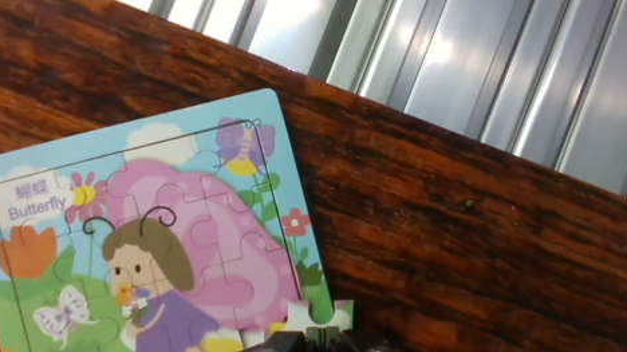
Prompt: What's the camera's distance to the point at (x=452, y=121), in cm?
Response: 28.4 cm

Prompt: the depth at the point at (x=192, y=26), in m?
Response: 0.284 m

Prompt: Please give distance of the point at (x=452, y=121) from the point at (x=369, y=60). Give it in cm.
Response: 4.9 cm

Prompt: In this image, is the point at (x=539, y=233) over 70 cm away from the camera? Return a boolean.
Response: false

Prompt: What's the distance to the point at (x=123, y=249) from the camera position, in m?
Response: 0.273 m

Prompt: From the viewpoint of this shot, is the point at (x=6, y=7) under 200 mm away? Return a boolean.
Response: false

